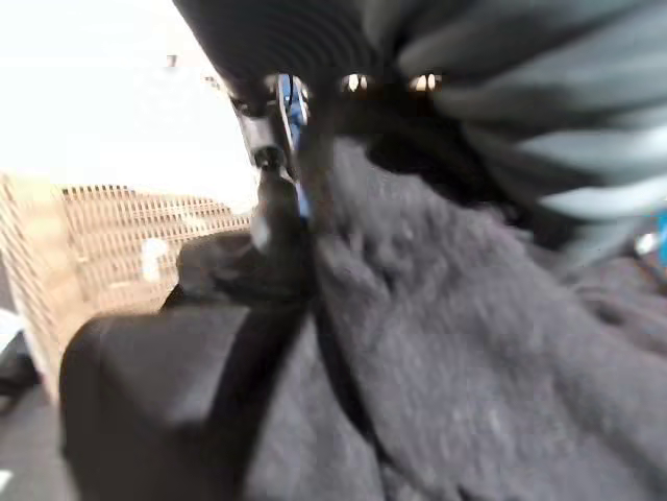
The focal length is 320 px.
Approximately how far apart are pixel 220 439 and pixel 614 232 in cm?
8.6

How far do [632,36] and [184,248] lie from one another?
0.369ft

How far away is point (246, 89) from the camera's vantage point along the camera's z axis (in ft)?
0.278

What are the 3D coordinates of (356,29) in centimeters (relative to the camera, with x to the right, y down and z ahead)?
(0.3, -4.3, 5.9)

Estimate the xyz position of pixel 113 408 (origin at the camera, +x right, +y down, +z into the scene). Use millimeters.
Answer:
(-46, 28, 66)

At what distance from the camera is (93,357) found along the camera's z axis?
69mm

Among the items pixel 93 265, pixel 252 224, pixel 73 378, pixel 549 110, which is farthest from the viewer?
pixel 93 265

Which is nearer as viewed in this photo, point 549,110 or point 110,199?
point 549,110

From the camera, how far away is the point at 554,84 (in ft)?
0.148

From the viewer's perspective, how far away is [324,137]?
0.069m

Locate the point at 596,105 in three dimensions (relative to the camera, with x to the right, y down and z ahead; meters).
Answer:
(0.036, -0.023, 0.046)

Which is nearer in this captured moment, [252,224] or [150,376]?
[150,376]

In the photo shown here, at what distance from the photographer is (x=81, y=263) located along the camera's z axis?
0.340 metres

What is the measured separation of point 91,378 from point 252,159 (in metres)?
0.078

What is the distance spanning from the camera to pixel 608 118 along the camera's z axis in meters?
0.048

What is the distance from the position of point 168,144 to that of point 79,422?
403mm

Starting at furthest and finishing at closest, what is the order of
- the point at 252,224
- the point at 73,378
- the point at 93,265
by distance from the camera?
the point at 93,265 > the point at 252,224 > the point at 73,378

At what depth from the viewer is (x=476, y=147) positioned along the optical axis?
6.1cm

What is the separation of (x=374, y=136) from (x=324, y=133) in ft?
0.035

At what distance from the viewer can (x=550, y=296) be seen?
0.206ft

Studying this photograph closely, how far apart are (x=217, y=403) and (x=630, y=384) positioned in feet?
0.265

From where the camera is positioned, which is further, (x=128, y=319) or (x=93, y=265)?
(x=93, y=265)

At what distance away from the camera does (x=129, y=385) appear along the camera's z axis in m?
0.066
